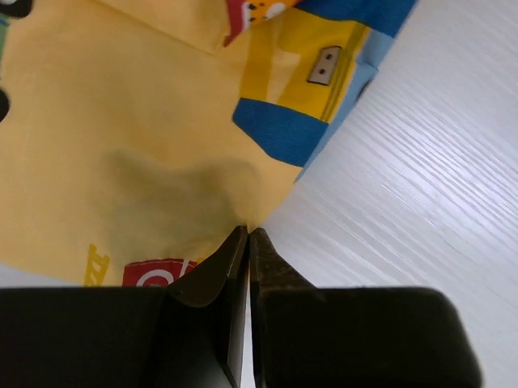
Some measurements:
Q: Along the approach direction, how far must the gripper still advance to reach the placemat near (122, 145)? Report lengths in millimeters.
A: 23 mm
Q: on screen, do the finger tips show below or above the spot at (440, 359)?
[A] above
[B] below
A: A
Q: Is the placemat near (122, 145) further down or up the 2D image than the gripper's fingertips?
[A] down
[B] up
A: B
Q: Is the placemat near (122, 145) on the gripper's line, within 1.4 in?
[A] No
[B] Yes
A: A
